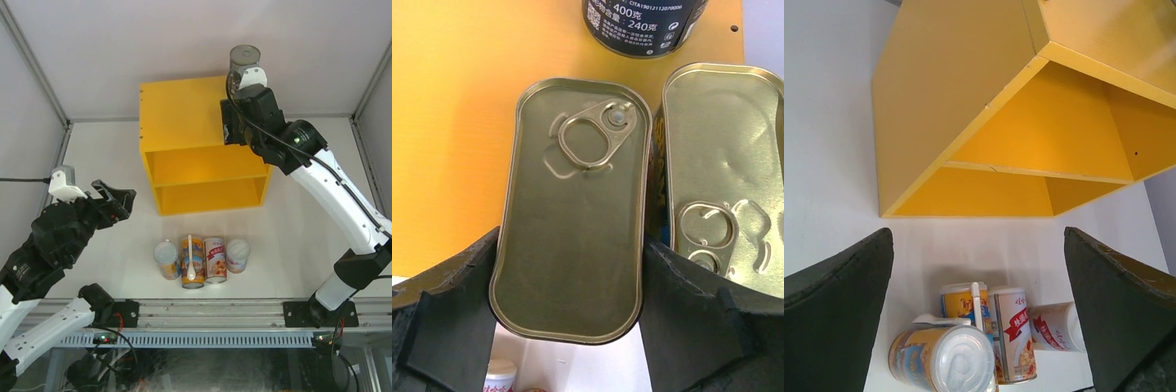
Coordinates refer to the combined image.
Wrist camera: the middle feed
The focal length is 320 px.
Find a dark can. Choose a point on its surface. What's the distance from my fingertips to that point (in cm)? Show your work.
Where the fingertips would meet: pixel (568, 232), depth ≈ 14.9 cm
Dark can: pixel (644, 25), depth ≈ 16.7 cm
Ahead = object depth - fingertip depth = 16.7 - 14.9 = 1.8 cm
Right of the fingertips ≈ 4.0 cm
Down from the fingertips ≈ -10.7 cm
Distance = sqrt(ahead^2 + right^2 + down^2) = sqrt(1.8^2 + 4.0^2 + (-10.7)^2) = 11.6 cm
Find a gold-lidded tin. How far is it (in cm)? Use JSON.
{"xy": [733, 212], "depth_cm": 12.3}
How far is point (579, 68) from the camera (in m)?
0.19
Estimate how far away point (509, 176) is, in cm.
11.8
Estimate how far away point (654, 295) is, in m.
0.10
